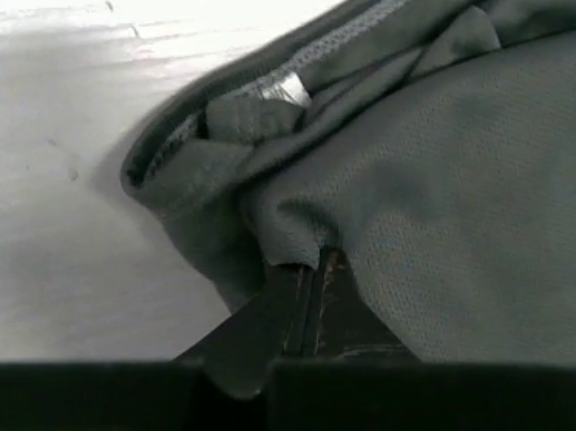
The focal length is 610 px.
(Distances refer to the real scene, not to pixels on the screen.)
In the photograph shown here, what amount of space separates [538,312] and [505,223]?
3.3 cm

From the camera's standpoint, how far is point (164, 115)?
0.15 m

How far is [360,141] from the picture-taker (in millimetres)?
146

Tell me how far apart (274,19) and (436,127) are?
0.05m

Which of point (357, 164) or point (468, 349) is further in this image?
point (468, 349)

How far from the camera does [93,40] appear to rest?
14.4 centimetres

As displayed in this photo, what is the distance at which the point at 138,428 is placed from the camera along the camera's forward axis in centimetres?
3.5

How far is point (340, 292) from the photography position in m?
0.11

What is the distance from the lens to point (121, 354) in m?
0.17

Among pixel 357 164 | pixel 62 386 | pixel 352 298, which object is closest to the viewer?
pixel 62 386

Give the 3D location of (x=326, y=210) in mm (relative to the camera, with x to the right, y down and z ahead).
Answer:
(9, -1, 142)

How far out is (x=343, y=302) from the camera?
0.11 meters

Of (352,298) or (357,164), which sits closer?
(352,298)

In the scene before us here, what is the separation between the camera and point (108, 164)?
153 mm

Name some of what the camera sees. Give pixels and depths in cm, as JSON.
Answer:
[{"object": "cloth", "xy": [538, 189], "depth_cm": 16.6}]

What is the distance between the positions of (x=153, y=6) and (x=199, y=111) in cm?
2.7

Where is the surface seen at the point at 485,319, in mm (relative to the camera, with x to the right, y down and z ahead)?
(58, 30, 173)
